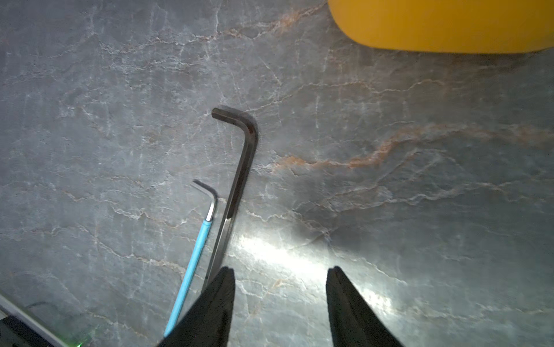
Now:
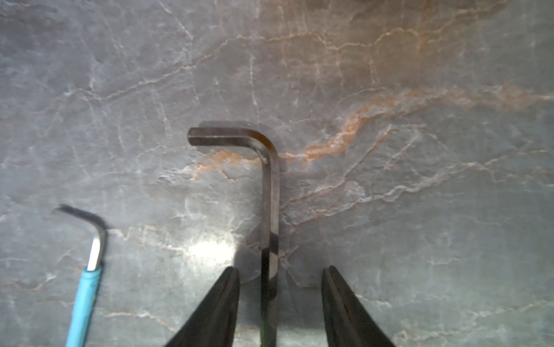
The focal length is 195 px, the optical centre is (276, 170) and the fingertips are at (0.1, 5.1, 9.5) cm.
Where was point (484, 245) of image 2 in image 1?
[495, 251]
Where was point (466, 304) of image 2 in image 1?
[475, 297]
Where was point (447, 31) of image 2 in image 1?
[469, 82]
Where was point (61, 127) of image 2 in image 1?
[200, 133]
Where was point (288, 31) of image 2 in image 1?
[344, 80]
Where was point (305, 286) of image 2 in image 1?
[341, 257]
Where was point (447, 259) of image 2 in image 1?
[459, 257]
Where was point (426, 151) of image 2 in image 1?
[445, 170]
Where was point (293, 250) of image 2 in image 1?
[335, 229]
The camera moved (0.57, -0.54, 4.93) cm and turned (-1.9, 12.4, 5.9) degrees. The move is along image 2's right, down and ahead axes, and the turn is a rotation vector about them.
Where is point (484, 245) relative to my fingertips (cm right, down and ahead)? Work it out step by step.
Match in image 1: (495, 251)
Lens distortion: small
Corrected for the turn = (495, 251) rotated by (1.9, -12.4, -5.9) degrees = (421, 213)
Shift in x = 421 - 484 = -63 px
Pixels from centre = 421 - 276 = 145 px
Depth = (focal length * move right - pixels from centre * move ahead) / shift = (195 * 0.57 - 145 * 4.93) / (-63) = (111.15 - 714.85) / (-63) = -603.7 / (-63) = 9.6 cm
Right of the camera ≈ 10.3 cm
Down from the camera ≈ 3.5 cm
From the fingertips = (right, down, depth) - fingertips = (10.3, 3.5, 9.6) - (0.1, 5.1, 9.5) = (10.2, -1.6, 0.1) cm
Between the fingers? no
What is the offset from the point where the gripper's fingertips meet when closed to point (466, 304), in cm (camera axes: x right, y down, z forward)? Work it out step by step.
Match in image 1: (475, 297)
Lens distortion: small
Corrected for the turn = (475, 297) rotated by (1.9, -12.4, -5.9) degrees = (410, 253)
Shift in x = 410 - 466 = -56 px
Pixels from centre = 410 - 276 = 134 px
Depth = (focal length * move right - pixels from centre * move ahead) / shift = (195 * 0.57 - 134 * 4.93) / (-56) = (111.15 - 660.62) / (-56) = -549.47 / (-56) = 9.8 cm
Right of the camera ≈ 9.6 cm
Down from the camera ≈ 6.3 cm
From the fingertips = (right, down, depth) - fingertips = (9.6, 6.3, 9.8) - (0.1, 5.1, 9.5) = (9.5, 1.2, 0.3) cm
Between the fingers? no
